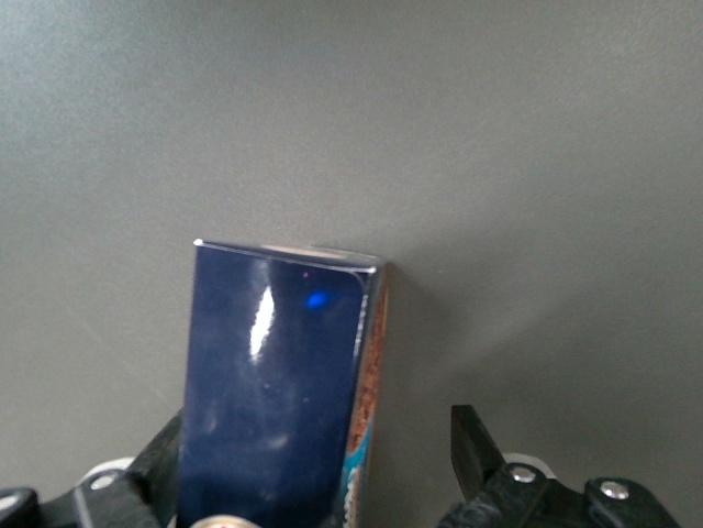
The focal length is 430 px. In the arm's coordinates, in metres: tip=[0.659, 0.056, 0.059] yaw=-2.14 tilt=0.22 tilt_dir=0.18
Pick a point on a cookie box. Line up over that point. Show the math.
Cookie box: at (275, 386)
Spot straight below the gripper: (323, 406)
Offset right in the image ≈ 0.004 m
Offset up in the image ≈ 0.027 m
Image right, in the arm's axes = (cos(yaw), sin(yaw)) = (cos(-2.14), sin(-2.14)) = (-0.539, -0.842)
Image up, in the arm's axes = (-sin(yaw), cos(yaw)) = (0.842, -0.539)
Move = offset right * image right + offset up * image up = 0.004 * (-0.539, -0.842) + 0.027 * (0.842, -0.539) = (0.021, -0.018) m
New position = tip + move = (0.659, 0.056) + (0.021, -0.018) = (0.680, 0.038) m
Length of the move = sqrt(0.021^2 + (-0.018)^2) = 0.028 m
Lined up before moving (within 0.02 m)? 0.028 >= 0.02, so no
